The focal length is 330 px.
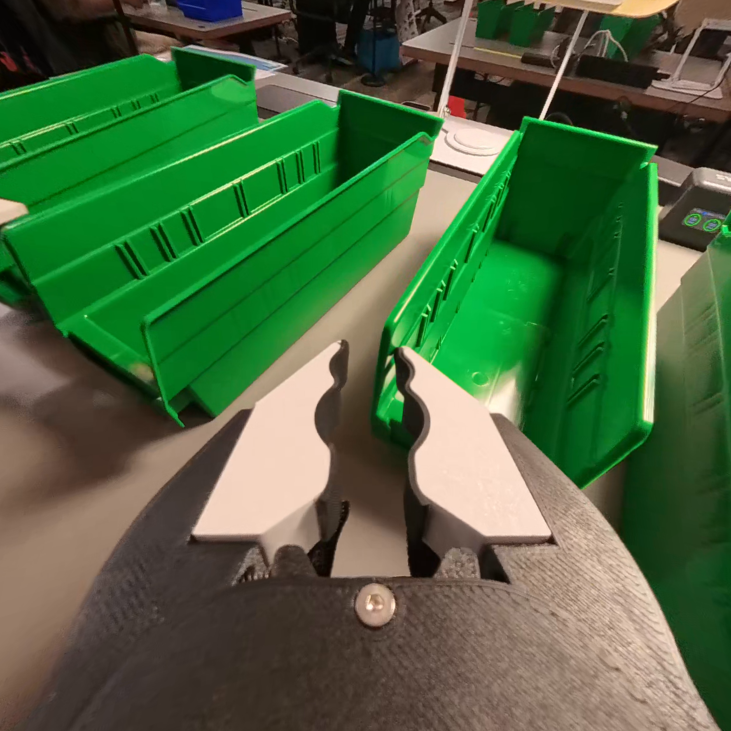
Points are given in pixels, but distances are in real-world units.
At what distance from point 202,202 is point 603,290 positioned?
27.1cm

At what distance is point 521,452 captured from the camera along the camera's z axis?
81mm

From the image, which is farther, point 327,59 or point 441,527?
point 327,59

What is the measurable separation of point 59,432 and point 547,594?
0.275 m

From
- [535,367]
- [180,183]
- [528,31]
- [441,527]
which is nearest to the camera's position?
[441,527]

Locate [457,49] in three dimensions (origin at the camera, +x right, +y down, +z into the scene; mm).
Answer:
(131, -437, 474)

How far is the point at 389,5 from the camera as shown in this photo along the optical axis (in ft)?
12.097

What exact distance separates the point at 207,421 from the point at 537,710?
0.221 meters

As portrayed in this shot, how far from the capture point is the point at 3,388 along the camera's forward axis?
23.3 cm

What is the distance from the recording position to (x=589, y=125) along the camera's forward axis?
51.77 inches

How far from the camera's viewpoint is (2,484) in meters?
0.196

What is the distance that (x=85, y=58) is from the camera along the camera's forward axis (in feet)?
5.463

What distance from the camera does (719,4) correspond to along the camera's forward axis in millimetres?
1043

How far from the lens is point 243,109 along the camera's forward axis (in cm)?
35.2

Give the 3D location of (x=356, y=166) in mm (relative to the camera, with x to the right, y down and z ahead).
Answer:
(-7, -197, 340)

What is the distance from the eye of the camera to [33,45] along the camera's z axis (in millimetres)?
1600

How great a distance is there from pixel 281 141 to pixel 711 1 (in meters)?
1.682

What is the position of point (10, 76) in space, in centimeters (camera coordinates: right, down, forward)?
(-255.0, -207.5, 258.0)

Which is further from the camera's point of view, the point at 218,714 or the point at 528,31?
the point at 528,31

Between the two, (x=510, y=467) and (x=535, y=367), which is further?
(x=535, y=367)

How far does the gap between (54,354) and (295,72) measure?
433.2 centimetres

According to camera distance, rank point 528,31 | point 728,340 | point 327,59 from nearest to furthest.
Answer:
1. point 728,340
2. point 528,31
3. point 327,59

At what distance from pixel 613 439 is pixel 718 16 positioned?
1.814 m
